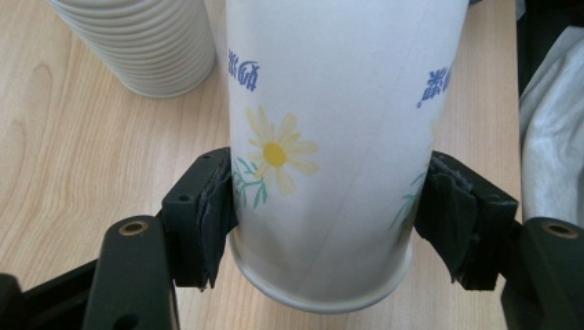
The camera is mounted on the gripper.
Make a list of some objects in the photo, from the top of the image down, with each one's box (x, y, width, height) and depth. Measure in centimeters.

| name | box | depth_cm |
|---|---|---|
| white ribbed cup | [47, 0, 168, 98] | 15.8 |
| light grey cloth | [521, 28, 63, 199] | 22.6 |

